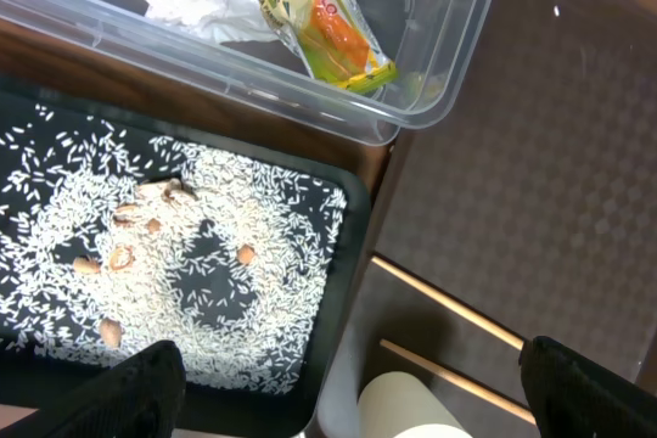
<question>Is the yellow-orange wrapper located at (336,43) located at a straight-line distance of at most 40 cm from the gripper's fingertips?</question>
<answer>yes</answer>
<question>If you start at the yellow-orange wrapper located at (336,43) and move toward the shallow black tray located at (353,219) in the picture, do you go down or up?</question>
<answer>down</answer>
